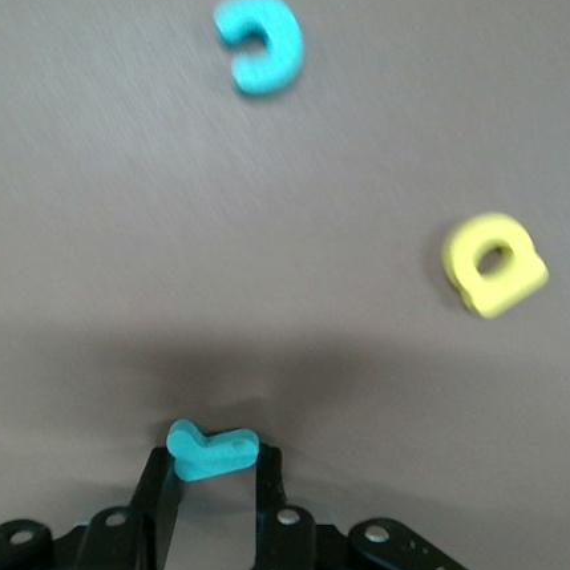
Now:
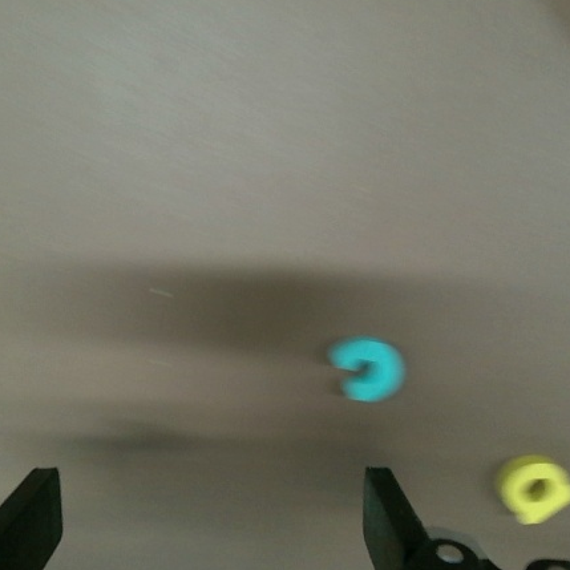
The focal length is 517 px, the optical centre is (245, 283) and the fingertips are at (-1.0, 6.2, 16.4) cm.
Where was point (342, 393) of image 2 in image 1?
[234, 80]
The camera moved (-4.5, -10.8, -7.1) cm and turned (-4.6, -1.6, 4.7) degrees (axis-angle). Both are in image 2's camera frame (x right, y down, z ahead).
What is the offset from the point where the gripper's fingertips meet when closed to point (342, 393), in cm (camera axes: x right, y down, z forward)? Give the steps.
In image 1: (234, 80)
Lens distortion: small
With the camera's turn undone = (234, 80) rotated by (4.6, 1.6, -4.7) degrees = (229, 32)
Shift in y = 32 - 393 = -361 px
Pixels from centre = 32 - 283 = -251 px
Depth = (focal length * move down - pixels from centre * move ahead) / shift = (517 * (-10.8) - (-251) * (-7.1)) / (-361) = (-5583.6 - 1782.1) / (-361) = -7365.7 / (-361) = 20.4 cm
Right of the camera = (x - centre x) * depth / focal length = (342 - 245) * 20.4 / 517 = 3.8 cm
Down from the camera = (y - centre y) * depth / focal length = (393 - 283) * 20.4 / 517 = 4.3 cm
From the fingertips = (right, down, depth) - fingertips = (3.8, 4.3, 20.4) - (-1.0, 6.2, 16.4) = (4.8, -1.9, 4.0) cm
Between the fingers? no
